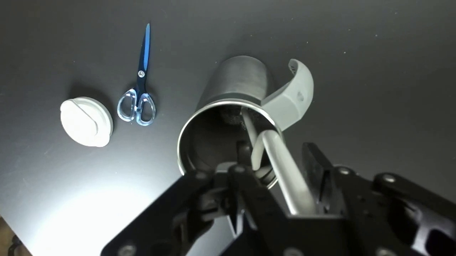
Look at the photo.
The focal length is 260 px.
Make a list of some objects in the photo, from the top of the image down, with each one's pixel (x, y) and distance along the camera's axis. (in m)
blue scissors: [139, 95]; 0.431 m
white plastic lid: [86, 120]; 0.443 m

